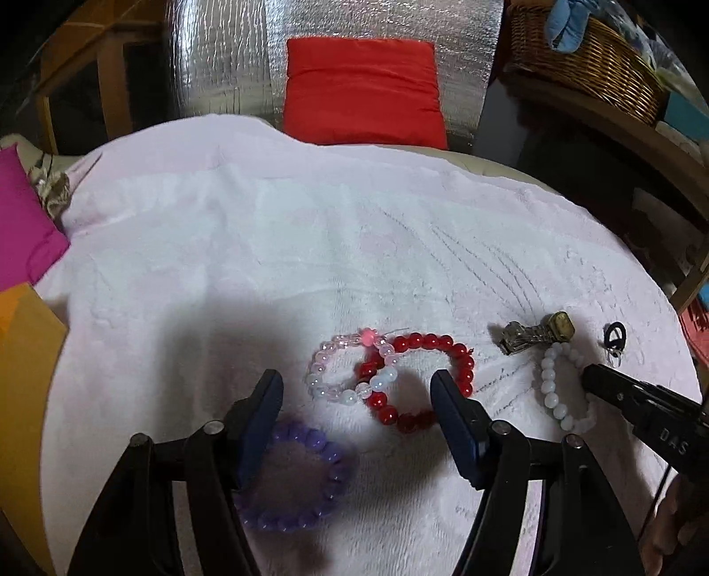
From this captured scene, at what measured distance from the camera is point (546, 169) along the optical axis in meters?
0.69

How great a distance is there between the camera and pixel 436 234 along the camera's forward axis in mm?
233

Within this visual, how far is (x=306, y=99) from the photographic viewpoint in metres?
0.49

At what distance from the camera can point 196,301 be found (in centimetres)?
16.9

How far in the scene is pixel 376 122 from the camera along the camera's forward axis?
511 mm

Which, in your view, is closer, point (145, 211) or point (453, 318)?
point (453, 318)

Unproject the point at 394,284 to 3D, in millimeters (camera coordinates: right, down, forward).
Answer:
(27, -15, 188)

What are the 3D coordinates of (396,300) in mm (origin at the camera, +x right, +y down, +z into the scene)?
(27, -3, 178)

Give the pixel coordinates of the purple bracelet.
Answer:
(301, 478)

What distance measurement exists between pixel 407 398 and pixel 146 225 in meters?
0.34

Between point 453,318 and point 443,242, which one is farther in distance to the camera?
point 443,242

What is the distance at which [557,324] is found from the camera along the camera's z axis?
0.16 metres

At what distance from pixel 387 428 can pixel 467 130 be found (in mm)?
933

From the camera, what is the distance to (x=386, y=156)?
0.38 m

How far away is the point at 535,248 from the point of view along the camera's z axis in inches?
9.35

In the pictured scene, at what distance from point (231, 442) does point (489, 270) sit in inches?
8.40

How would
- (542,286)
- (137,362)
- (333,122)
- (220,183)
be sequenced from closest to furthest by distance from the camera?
1. (137,362)
2. (542,286)
3. (220,183)
4. (333,122)

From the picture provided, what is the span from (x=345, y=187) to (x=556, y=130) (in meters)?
0.87
